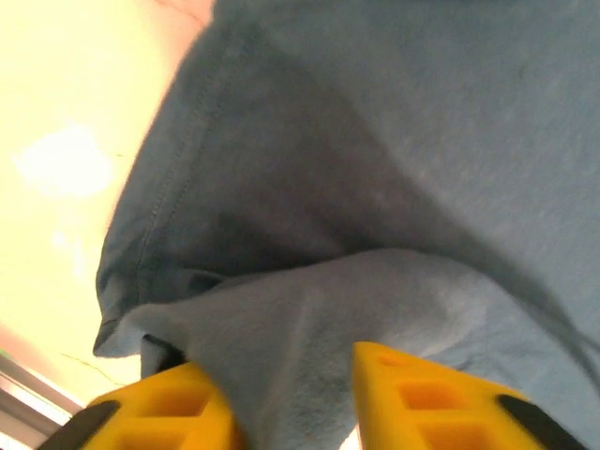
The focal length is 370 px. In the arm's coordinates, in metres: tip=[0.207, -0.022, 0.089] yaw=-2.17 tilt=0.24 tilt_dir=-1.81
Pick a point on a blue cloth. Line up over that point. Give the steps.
Blue cloth: pixel (323, 131)
Spot straight below the gripper: (306, 361)
Gap right in the picture ~ 0.024 m
Gap up in the picture ~ 0.048 m
Picture right, in the arm's axes = (cos(yaw), sin(yaw)) = (cos(-2.17), sin(-2.17)) = (-0.564, -0.826)
Picture up, in the arm's axes = (-sin(yaw), cos(yaw)) = (0.826, -0.564)
Move = gap right * picture right + gap up * picture up = 0.024 * (-0.564, -0.826) + 0.048 * (0.826, -0.564) = (0.026, -0.047) m
Goal = tip + move = (0.207, -0.022) + (0.026, -0.047) = (0.233, -0.069) m
Length of the move = sqrt(0.026**2 + (-0.047)**2) = 0.054 m
Lined up already (within 0.02 m)? 0.054 >= 0.02, so no
